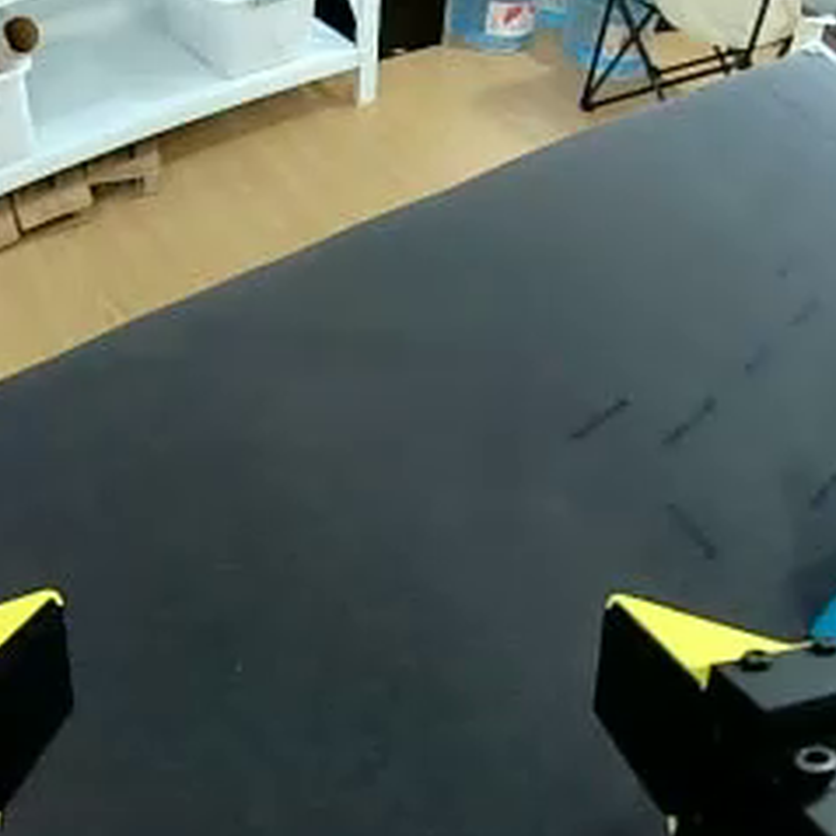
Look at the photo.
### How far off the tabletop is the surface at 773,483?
Its height is 0.0 inches.

